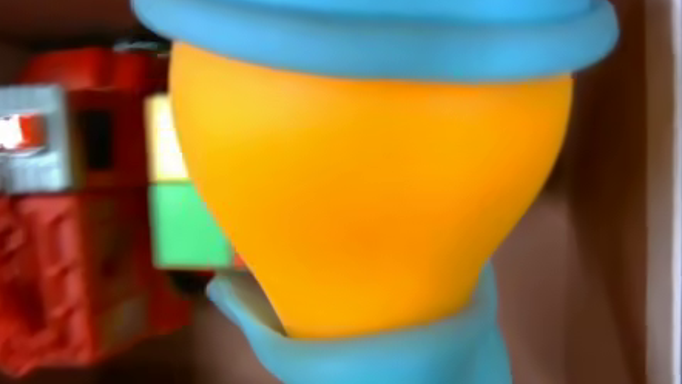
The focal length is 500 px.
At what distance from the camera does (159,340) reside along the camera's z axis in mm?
205

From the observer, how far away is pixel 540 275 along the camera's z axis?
0.168 meters

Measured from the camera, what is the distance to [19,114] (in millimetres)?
130

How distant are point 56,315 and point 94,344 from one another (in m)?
0.013

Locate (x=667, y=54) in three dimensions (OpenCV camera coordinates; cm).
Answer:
(5.3, -2.2, 7.8)

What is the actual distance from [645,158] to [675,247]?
1.6 cm

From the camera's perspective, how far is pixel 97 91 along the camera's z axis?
0.458 ft

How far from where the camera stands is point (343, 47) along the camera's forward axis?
0.056m

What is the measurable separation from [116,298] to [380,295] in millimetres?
102

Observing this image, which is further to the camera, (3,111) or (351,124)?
(3,111)

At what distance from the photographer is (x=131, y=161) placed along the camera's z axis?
14.5 centimetres

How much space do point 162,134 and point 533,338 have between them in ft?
0.447

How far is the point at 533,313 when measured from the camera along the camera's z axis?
16.9cm

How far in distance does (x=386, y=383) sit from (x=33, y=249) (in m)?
0.113

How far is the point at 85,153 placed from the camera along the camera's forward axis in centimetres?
13.6

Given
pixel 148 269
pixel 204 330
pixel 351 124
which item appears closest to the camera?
pixel 351 124

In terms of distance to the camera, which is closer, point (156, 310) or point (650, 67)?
point (650, 67)

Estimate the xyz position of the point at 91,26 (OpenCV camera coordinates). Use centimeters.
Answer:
(-7.1, -4.7, 14.9)

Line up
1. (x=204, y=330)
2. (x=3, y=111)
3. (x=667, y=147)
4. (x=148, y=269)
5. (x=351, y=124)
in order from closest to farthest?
(x=351, y=124)
(x=667, y=147)
(x=3, y=111)
(x=148, y=269)
(x=204, y=330)

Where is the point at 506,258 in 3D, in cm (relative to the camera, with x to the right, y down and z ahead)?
(5.8, 2.3, 17.0)

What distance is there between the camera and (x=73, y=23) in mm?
148

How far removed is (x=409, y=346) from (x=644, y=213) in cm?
5.4

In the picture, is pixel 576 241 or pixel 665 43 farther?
pixel 576 241
